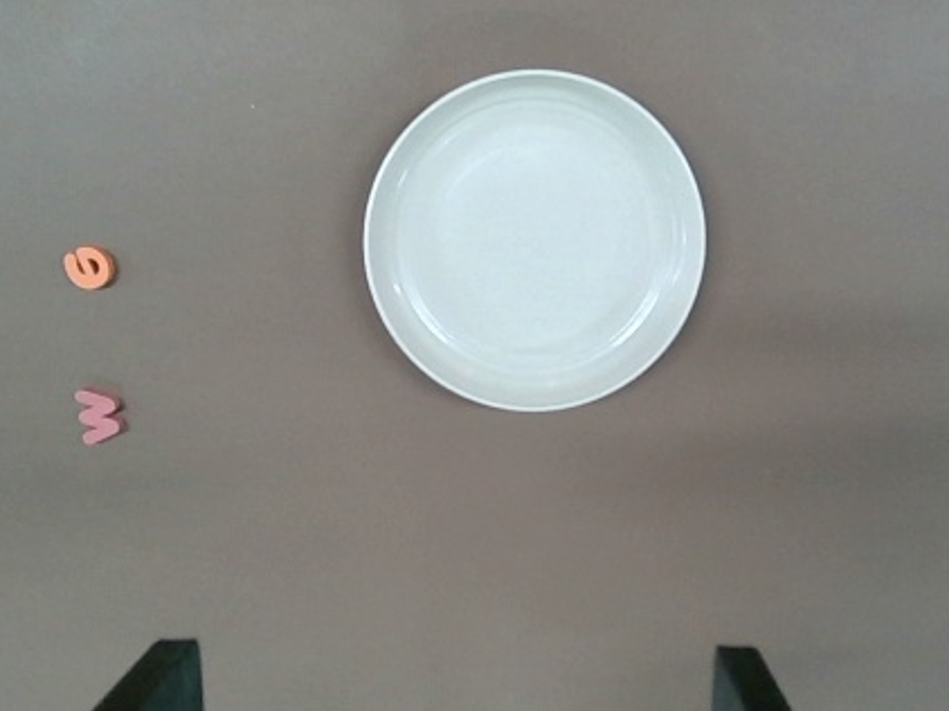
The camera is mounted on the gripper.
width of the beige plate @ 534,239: 7.9 in.
